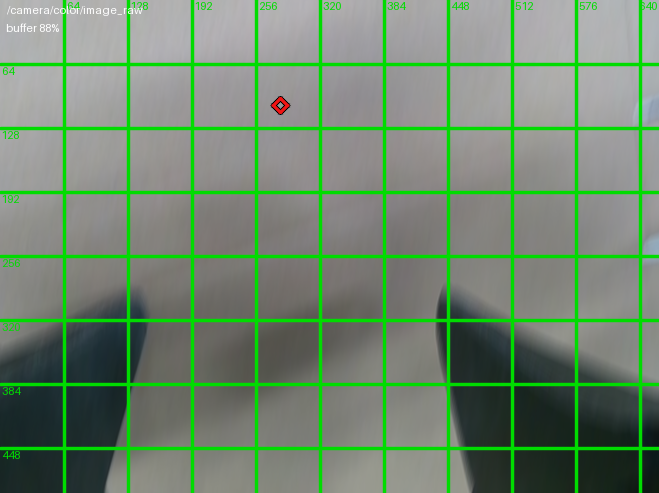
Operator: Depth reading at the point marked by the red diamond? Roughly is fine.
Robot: 16 cm
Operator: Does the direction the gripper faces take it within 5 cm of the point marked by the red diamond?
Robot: yes
